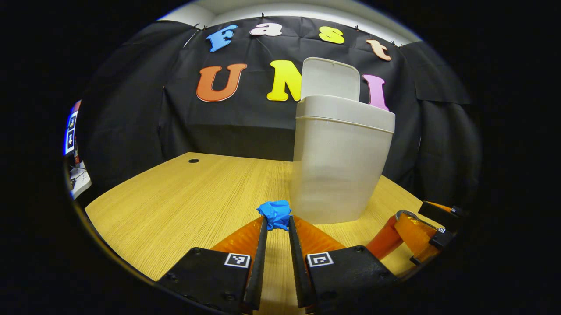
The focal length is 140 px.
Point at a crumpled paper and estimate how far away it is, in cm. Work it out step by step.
Position in the image: (275, 213)
Edges: (261, 215), (290, 215)
Span in the image = 290 - 261 = 29 px
Physical span ≈ 3.0 cm
Depth = focal length · physical span / span in the image = 140 · 3.0 / 29 = 14.5 cm
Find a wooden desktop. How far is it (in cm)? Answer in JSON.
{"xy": [184, 205], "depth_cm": 25.9}
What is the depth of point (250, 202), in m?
0.32
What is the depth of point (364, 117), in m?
0.18
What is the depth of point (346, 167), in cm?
21.5
